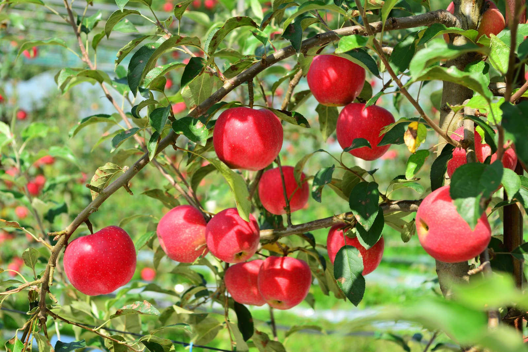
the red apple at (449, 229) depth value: 30.1 in
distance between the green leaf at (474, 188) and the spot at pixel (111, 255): 20.0 in
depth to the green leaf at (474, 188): 27.5 in
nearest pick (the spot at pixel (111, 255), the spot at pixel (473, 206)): the spot at pixel (473, 206)
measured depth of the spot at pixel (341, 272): 36.6 in
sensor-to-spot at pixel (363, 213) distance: 35.5 in
